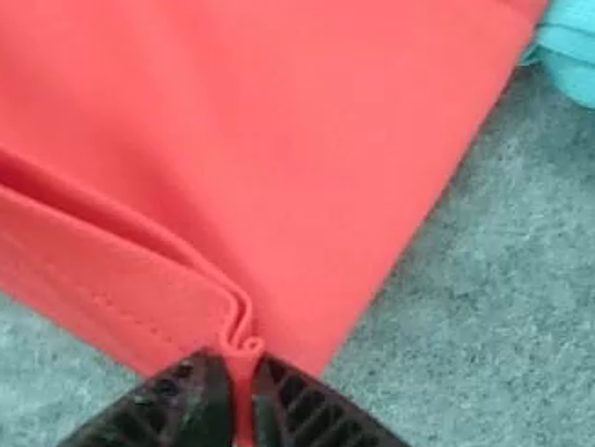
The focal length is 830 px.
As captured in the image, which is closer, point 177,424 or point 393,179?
point 177,424

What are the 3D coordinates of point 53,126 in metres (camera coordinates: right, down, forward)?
(-0.047, -0.018, 0.159)

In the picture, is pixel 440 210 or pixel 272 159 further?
pixel 440 210

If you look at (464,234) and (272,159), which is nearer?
(272,159)

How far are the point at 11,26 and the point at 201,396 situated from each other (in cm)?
8.0

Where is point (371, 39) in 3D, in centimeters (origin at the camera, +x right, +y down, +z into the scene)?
(1.5, -3.6, 16.6)

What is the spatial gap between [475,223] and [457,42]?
0.043 m

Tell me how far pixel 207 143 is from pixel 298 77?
0.073ft

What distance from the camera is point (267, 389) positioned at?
12.4 cm

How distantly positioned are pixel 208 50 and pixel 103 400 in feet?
0.258

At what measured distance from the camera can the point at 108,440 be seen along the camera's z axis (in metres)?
0.108

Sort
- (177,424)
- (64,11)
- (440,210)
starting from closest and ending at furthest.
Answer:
(177,424)
(64,11)
(440,210)

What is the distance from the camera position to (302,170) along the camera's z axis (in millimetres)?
166

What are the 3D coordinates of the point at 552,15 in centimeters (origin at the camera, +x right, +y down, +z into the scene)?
(4.8, -3.9, 16.1)

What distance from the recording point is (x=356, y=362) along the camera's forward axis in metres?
0.190

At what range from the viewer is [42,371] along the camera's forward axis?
0.176 metres

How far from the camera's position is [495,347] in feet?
0.642

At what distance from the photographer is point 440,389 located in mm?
195

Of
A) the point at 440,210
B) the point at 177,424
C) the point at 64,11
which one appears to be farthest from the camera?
the point at 440,210

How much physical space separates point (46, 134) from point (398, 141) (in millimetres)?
69

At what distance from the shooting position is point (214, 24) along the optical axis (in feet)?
0.532

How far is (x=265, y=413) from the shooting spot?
0.398 feet

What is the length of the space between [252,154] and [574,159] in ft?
0.248
